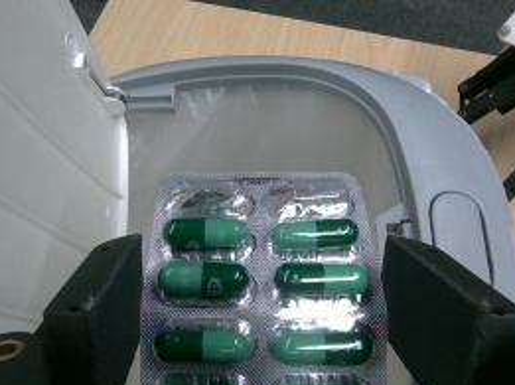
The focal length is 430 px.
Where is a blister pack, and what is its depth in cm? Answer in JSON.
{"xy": [263, 312], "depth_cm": 8.6}
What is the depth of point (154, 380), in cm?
8.3
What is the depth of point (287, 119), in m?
0.210
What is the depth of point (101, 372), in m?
0.070
